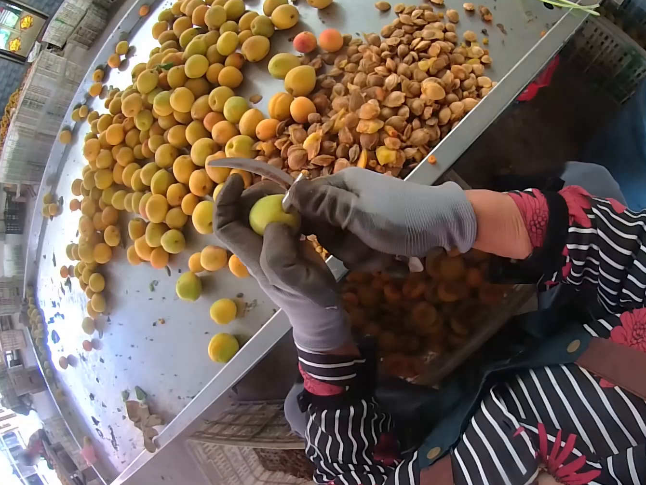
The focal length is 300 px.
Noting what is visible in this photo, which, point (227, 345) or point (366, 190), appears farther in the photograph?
point (227, 345)

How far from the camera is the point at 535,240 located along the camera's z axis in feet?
0.62

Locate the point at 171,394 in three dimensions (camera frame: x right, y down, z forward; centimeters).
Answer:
(-33.9, 33.0, 52.8)

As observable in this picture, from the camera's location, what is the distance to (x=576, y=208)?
0.580 feet

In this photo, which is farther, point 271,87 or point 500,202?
point 271,87

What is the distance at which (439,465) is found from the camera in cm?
19.5

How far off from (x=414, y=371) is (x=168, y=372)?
1.659ft

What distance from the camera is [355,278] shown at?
59.6 centimetres

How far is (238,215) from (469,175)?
2.141ft

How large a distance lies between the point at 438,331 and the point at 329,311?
340mm

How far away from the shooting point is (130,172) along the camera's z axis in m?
0.52

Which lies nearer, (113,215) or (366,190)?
(366,190)

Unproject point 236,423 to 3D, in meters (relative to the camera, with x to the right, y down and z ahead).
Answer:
(-0.282, 0.561, 0.776)

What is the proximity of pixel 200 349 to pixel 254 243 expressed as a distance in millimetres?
355

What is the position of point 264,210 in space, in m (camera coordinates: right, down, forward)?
(-0.045, -0.025, 0.227)

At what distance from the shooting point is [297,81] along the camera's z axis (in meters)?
0.37

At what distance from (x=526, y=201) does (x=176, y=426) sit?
664 millimetres

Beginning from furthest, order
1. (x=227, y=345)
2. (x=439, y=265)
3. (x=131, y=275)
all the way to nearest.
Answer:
(x=131, y=275) → (x=439, y=265) → (x=227, y=345)

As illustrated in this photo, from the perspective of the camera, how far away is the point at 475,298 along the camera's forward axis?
1.570ft

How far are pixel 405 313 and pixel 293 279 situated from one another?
1.236 ft

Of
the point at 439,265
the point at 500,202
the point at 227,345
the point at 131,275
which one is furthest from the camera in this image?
the point at 131,275

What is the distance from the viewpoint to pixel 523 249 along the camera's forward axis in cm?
19.9

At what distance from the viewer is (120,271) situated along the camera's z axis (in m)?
0.58
